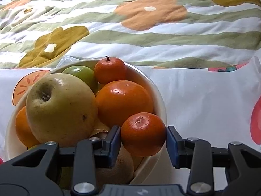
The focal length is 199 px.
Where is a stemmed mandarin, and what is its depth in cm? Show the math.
Pixel: (110, 70)
Edge pixels: (94, 73), (125, 65)
Size in pixels = √((125 - 94)² + (73 - 65)²) = 32 px
Actual size ≈ 3.9 cm
Depth = focal length × actual size / size in pixels = 199 × 3.9 / 32 = 24.3 cm
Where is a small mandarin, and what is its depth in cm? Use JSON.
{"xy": [143, 134], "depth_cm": 12.6}
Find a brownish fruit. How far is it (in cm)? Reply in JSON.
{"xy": [124, 166], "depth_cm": 16.6}
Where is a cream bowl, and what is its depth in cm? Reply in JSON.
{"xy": [158, 96], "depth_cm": 21.5}
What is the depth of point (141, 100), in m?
0.201
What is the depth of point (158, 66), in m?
0.547
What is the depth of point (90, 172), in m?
0.067
